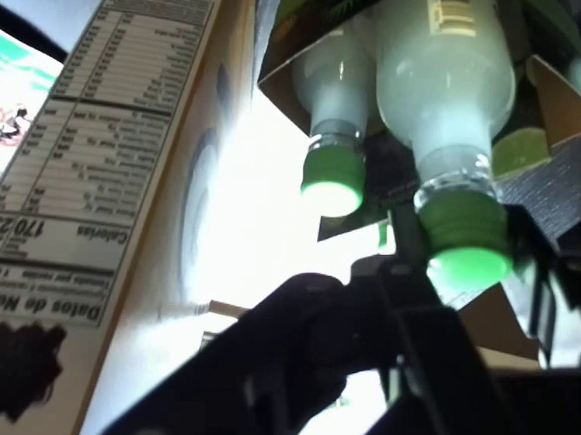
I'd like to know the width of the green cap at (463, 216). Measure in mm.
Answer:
21 millimeters
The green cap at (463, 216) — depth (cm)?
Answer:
15.4 centimeters
